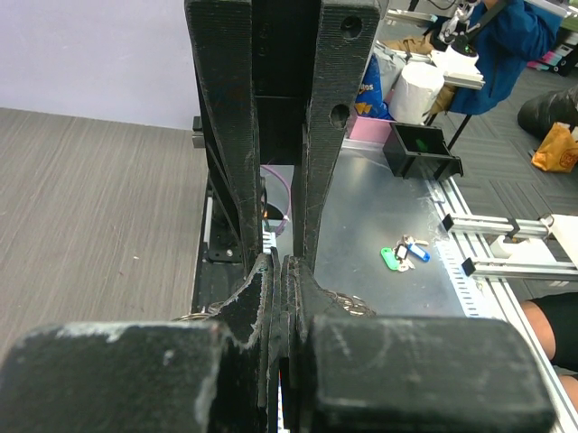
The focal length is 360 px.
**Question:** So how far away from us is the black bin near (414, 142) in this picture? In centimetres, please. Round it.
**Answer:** Approximately 88 cm

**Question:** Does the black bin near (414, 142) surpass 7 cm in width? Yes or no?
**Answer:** Yes

